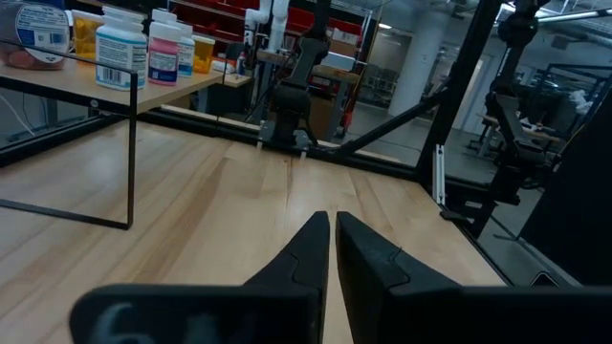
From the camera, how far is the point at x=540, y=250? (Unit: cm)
Approx. 231.8 cm.

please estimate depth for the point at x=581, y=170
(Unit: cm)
Approx. 212.4 cm.

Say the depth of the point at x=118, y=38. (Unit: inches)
Approx. 13.3 in.

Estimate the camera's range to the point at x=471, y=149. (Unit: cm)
Approx. 462.5 cm.

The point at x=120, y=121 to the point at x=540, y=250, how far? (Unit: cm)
Approx. 281.2 cm.

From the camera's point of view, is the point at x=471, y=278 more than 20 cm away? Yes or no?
Yes.

